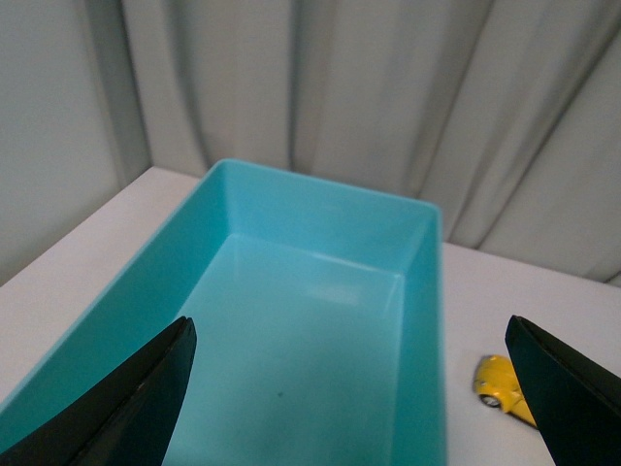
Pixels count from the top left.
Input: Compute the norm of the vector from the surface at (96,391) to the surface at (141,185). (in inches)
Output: ~20.6 inches
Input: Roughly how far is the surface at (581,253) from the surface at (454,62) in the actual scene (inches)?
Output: ~11.0 inches
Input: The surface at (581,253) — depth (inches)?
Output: ~18.1 inches
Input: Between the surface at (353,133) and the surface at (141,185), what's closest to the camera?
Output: The surface at (353,133)
